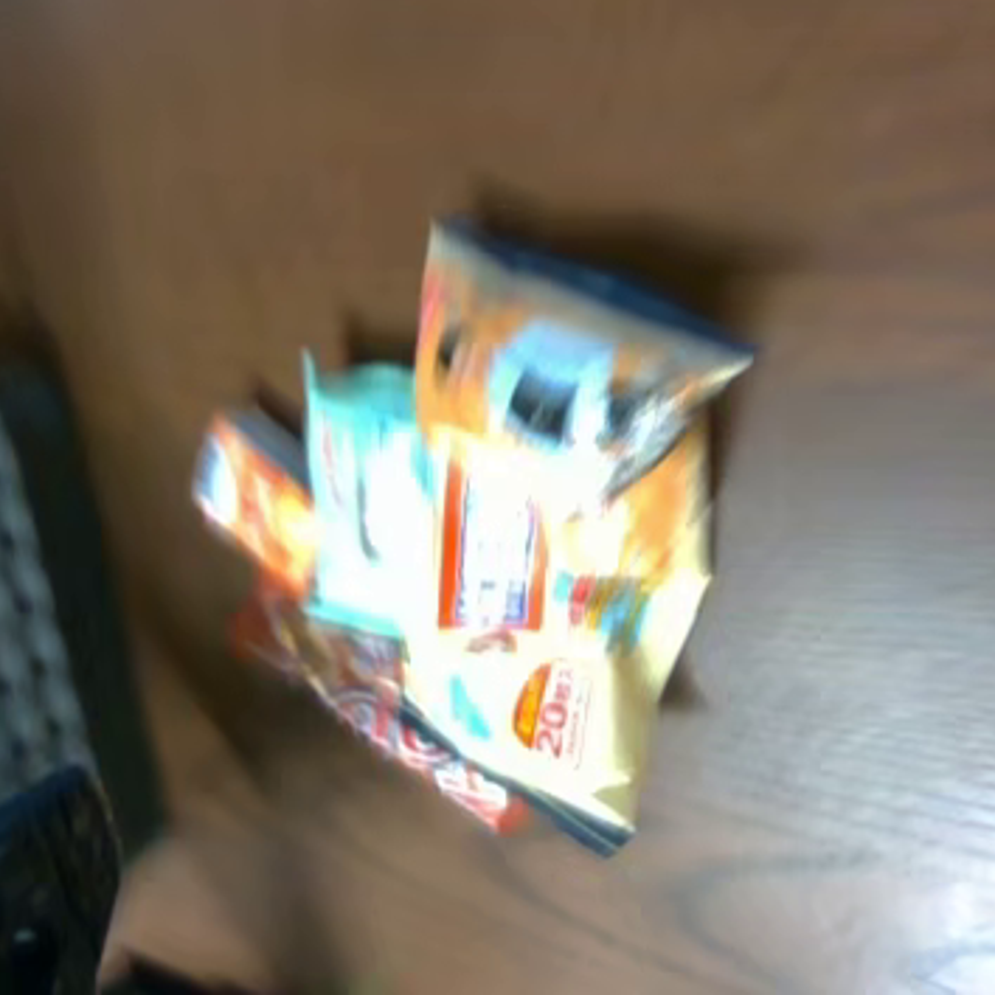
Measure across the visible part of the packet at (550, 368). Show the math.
Real span ≈ 6.7 cm
Opposite edges: (509, 443), (603, 274)
Apparent span = √((603 - 509)² + (443 - 274)²) = 193 px
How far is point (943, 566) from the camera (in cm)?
30.3
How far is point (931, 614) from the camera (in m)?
0.31
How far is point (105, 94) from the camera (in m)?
0.45
